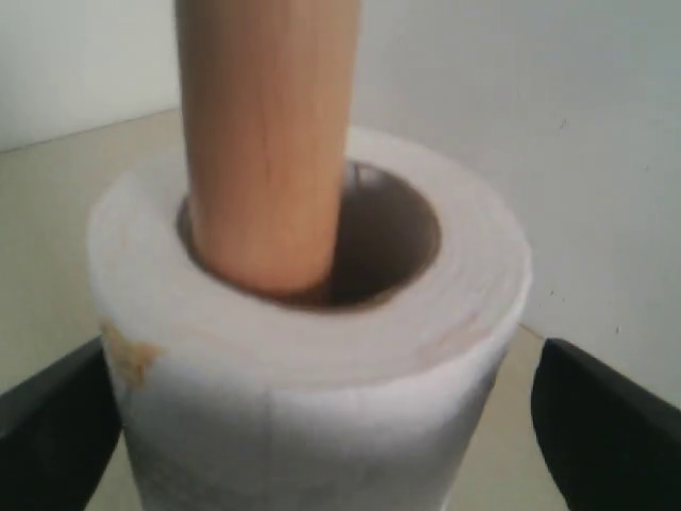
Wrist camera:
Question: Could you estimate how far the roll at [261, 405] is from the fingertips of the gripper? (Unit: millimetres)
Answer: That's about 56 millimetres.

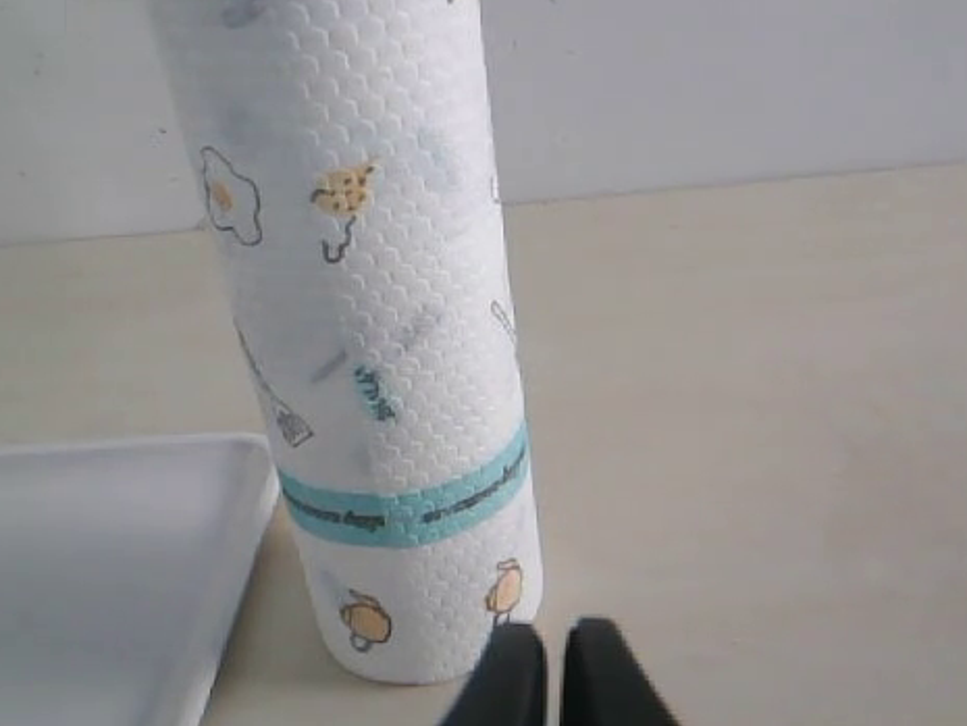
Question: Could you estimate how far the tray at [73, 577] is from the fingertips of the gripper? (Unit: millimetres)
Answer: That's about 345 millimetres.

